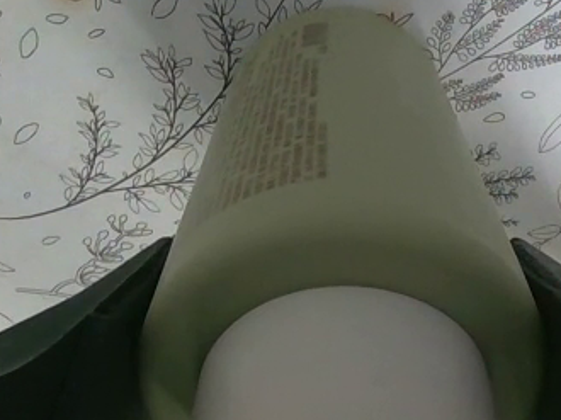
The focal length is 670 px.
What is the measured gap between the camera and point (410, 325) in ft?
0.307

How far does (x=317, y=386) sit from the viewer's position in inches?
3.32

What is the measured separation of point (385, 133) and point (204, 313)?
0.047 m

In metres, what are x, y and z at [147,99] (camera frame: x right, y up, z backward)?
(-0.043, 0.036, -0.218)

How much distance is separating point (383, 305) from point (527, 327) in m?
0.027

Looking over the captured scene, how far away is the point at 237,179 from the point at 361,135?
0.079ft

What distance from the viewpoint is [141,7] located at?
0.202 m

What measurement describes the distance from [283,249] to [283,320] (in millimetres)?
10

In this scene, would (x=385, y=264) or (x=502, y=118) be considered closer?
(x=385, y=264)

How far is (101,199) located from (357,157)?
0.484 ft

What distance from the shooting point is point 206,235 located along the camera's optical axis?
10.6 cm

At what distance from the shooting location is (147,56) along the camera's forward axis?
0.691 ft

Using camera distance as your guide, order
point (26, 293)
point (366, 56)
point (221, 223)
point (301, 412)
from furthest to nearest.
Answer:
point (26, 293) → point (366, 56) → point (221, 223) → point (301, 412)

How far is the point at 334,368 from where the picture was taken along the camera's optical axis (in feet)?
0.284

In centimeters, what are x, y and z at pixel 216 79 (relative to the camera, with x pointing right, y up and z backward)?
(-2.0, 4.2, -21.3)

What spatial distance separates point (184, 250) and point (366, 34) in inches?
3.70

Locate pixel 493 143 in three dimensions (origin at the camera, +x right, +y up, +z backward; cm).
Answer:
(7.3, 2.2, -22.0)

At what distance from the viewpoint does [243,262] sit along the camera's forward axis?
0.330ft

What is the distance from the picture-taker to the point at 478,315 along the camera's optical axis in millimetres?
101

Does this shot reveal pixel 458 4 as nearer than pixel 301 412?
No

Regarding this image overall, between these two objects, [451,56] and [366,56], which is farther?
[451,56]

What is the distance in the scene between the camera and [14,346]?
92 millimetres

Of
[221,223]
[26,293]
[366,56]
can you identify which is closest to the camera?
[221,223]
